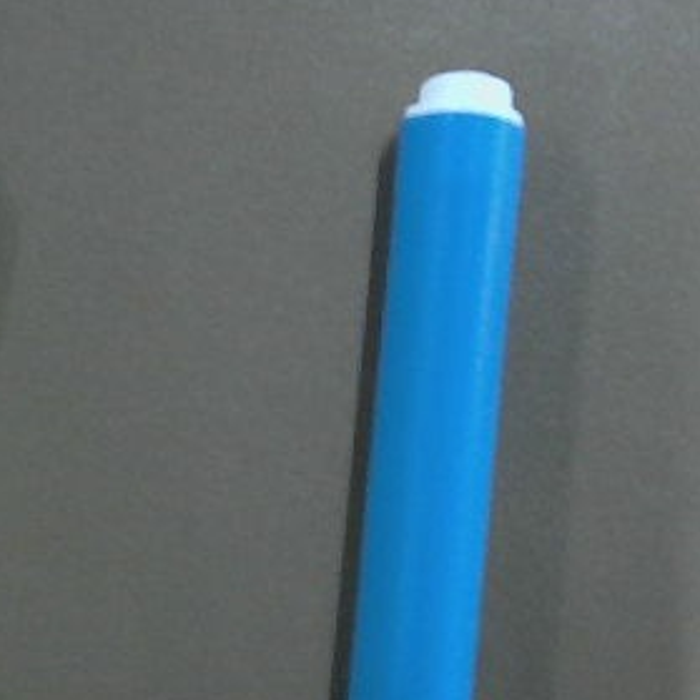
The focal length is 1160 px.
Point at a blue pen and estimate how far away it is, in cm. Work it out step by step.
Pixel: (462, 141)
Endpoints: (366, 489), (489, 500)
Apparent span = sqrt((489 - 366)**2 + (500 - 489)**2) = 123 px
True span ~ 1.5 cm
Distance = focal length * true span / apparent span = 1160 * 1.5 / 123 = 14.1 cm
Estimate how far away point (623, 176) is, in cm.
15.6
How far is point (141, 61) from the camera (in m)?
0.154
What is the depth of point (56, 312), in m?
0.152
